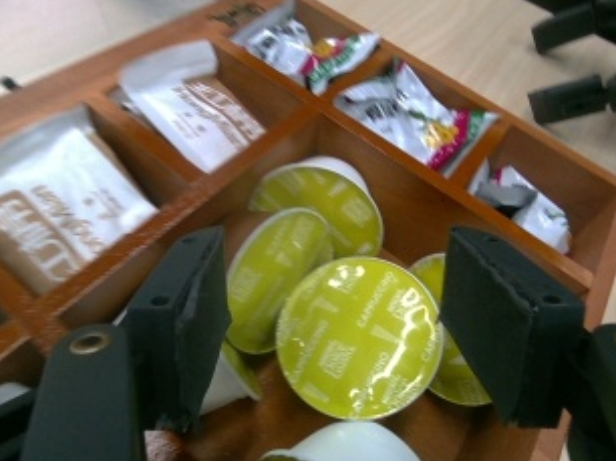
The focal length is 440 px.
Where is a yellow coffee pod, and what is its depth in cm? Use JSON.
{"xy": [357, 331], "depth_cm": 14.1}
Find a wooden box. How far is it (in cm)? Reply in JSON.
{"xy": [457, 437], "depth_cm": 16.1}
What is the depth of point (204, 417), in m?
0.150
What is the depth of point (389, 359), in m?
0.135
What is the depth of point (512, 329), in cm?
7.4
